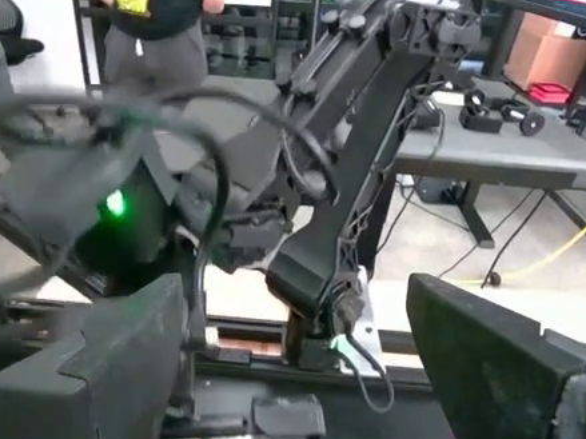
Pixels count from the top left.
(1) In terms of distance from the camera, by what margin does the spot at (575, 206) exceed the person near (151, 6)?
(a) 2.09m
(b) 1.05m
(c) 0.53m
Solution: b
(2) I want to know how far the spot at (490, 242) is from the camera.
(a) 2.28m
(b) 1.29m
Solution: a
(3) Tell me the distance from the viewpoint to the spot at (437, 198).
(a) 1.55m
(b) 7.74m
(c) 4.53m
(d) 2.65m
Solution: d
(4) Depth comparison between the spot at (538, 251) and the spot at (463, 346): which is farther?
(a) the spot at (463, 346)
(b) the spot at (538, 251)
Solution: b
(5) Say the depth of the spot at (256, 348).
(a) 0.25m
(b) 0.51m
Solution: b
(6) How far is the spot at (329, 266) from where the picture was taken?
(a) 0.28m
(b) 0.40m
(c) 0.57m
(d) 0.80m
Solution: b
